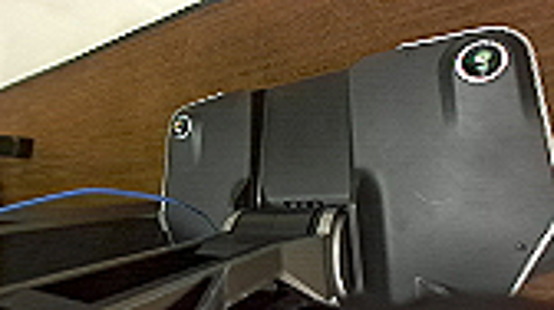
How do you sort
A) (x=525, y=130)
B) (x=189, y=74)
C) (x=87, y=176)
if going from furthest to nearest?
(x=87, y=176)
(x=189, y=74)
(x=525, y=130)

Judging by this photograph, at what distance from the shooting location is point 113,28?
129.2cm

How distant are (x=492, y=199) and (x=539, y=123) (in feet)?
0.339

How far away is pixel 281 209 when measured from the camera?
417 millimetres

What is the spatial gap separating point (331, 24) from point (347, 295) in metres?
0.676

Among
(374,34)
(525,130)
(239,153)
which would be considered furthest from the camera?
(374,34)

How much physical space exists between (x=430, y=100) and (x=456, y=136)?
6.0 centimetres

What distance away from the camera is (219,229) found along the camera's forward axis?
0.543m

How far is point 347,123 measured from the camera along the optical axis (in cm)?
49.7

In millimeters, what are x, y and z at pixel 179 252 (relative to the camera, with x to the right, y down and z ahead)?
(-103, 104, 317)

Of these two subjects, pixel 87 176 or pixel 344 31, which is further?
pixel 87 176

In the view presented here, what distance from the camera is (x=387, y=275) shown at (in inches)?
15.46

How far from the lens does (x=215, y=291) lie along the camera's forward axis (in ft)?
0.687

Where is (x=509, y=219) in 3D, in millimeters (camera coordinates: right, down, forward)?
(275, 76, 351)

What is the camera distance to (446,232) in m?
0.378

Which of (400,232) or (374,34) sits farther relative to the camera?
(374,34)

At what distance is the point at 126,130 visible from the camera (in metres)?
1.102

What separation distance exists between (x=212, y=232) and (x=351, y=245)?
0.279 metres

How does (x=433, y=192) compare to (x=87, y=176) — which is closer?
(x=433, y=192)

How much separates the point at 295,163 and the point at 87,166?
1014mm

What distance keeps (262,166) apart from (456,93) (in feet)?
1.081

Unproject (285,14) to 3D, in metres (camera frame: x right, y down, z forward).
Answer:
(0.025, -0.405, 0.860)

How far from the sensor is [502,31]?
1.248 feet
